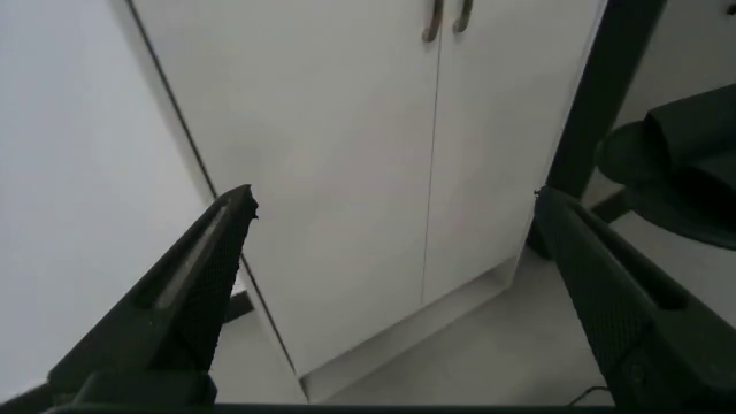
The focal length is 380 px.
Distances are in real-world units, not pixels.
How far do you reckon the spot at <391, 254> is from the spot at <576, 251>? Tell me briefly.
Answer:
About 286 mm.
How far does the spot at <528, 114> sit from the spot at <577, 375>? Tell me briefly.
Answer:
Somewhere around 497 mm.
what is distance of the spot at <155, 60> to the camera
Tell me briefly.
Answer:
The camera is 180 mm from the spot at <155, 60>.
Identify the one closer to the camera: the spot at <391, 254> or the spot at <447, 69>. Tell me briefly.
Answer:
The nearer one is the spot at <447, 69>.
the spot at <576, 251> further from lens than the spot at <577, 375>
Reply YES or NO.
Answer:
NO.
Need depth of the spot at <528, 114> from the camera. Tell me briefly.
Answer:
Around 384 mm.
What distance separates the spot at <561, 52> from the camera? Tell me briefly.
Answer:
The depth is 361 mm.
